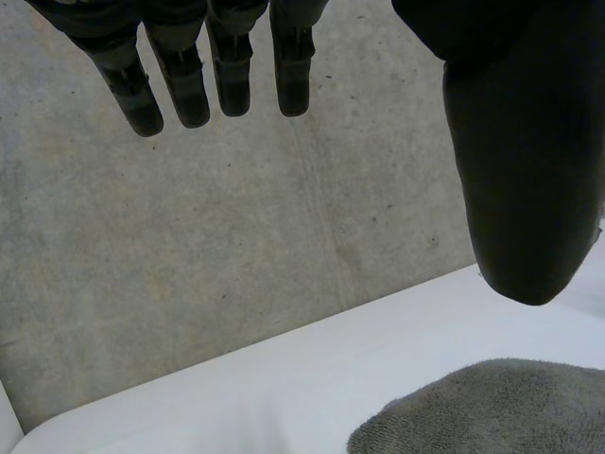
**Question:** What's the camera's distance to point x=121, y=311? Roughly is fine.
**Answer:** 24 inches

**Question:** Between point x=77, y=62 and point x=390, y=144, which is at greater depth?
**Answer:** point x=390, y=144

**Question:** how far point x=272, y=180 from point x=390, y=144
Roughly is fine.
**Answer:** 9 inches

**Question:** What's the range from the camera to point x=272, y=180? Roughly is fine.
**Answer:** 26 inches

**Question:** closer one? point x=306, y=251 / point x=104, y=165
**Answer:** point x=104, y=165

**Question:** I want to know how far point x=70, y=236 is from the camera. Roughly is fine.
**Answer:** 23 inches

